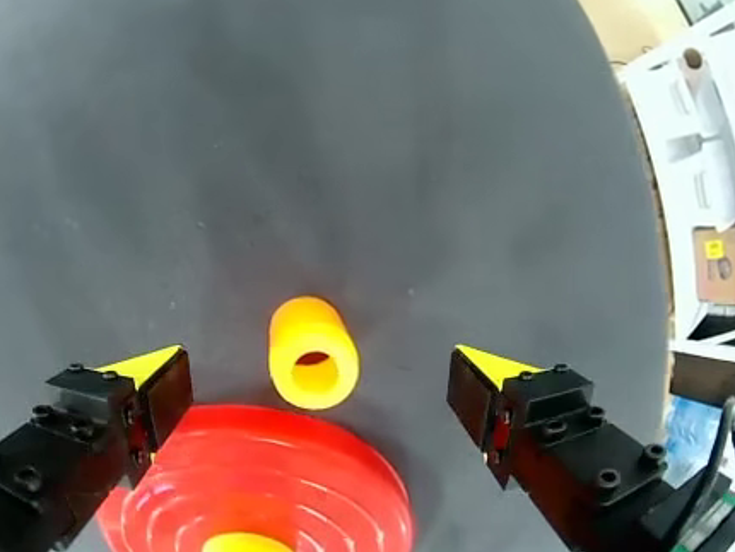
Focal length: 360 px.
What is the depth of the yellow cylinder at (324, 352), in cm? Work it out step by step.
Real span ≈ 2.7 cm
Endpoints: (269, 352), (356, 352)
Apparent span = 356 - 269 = 87 px
Depth = focal length * real span / apparent span = 360 * 2.7 / 87 = 11.2 cm
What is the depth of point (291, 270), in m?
0.156
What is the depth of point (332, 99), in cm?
16.3
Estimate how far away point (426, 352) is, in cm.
16.1
